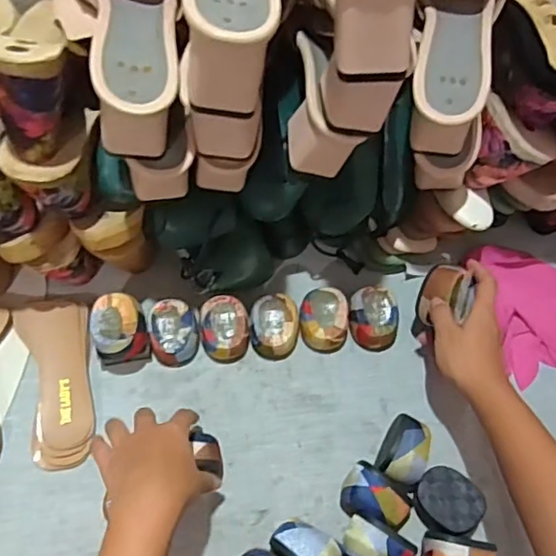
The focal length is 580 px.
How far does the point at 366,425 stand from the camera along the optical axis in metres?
0.57

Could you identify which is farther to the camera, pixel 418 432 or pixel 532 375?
pixel 532 375

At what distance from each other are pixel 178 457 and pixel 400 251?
0.32 meters

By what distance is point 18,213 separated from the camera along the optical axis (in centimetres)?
50.4

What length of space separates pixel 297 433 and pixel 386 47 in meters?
0.35

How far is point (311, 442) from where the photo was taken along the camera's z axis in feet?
1.84

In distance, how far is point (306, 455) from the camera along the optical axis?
55.6 cm

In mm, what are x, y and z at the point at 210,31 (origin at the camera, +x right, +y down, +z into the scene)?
(-39, -141, 362)

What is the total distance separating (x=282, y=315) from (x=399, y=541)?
23.9cm

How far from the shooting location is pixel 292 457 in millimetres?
556

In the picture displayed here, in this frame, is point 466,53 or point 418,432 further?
point 418,432

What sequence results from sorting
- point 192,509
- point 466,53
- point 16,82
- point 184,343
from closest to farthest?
point 16,82 → point 466,53 → point 192,509 → point 184,343

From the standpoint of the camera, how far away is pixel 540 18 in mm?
492

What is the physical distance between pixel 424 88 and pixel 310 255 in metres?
0.23

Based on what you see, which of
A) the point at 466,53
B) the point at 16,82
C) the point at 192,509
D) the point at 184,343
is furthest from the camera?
the point at 184,343

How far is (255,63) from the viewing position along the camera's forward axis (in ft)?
1.24

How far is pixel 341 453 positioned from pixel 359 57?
0.36m

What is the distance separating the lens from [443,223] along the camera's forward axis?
59.8 cm

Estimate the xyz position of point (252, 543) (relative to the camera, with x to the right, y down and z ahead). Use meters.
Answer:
(-0.023, 0.250, 0.520)

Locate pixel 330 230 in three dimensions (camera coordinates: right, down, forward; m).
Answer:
(0.050, -0.043, 0.563)

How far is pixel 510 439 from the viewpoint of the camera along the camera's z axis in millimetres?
438

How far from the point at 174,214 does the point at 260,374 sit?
0.18m

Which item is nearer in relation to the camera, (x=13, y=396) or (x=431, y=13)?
(x=431, y=13)
